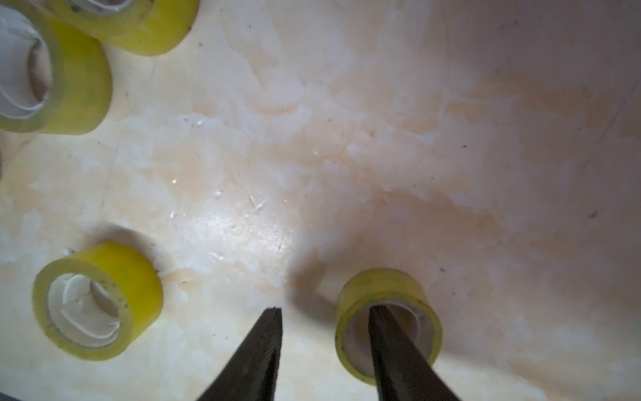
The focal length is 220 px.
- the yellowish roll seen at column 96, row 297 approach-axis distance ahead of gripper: 0.7 in
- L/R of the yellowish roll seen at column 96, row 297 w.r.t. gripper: left
